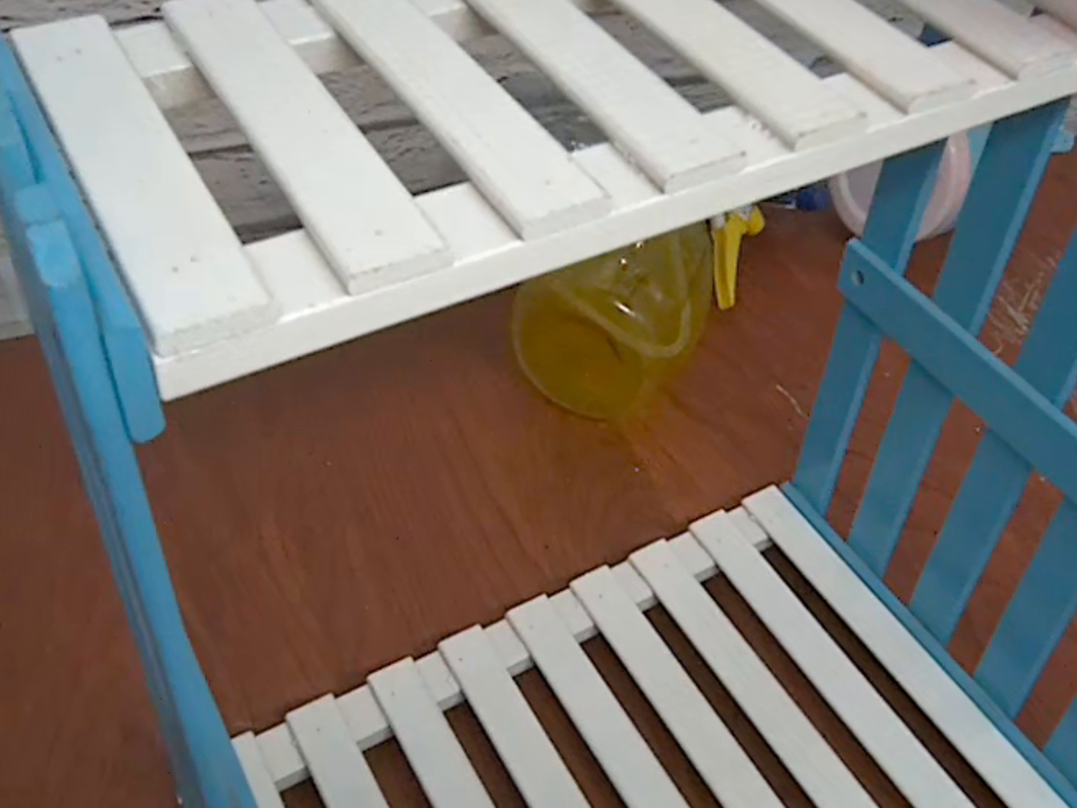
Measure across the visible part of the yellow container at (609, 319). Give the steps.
Actual span ~ 10.1 cm
Edge pixels: (520, 368), (711, 302)
Span in the image = sqrt((711 - 520)**2 + (368 - 302)**2) = 202 px
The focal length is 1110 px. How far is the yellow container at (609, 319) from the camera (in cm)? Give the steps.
Distance from the camera = focal length * actual span / span in the image = 1110 * 10.1 / 202 = 55.5 cm
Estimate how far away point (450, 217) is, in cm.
19.5
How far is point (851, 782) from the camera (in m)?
0.42
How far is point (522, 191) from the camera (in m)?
0.20
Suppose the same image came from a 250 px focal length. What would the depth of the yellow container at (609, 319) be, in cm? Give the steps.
Distance from the camera = focal length * actual span / span in the image = 250 * 10.1 / 202 = 12.5 cm
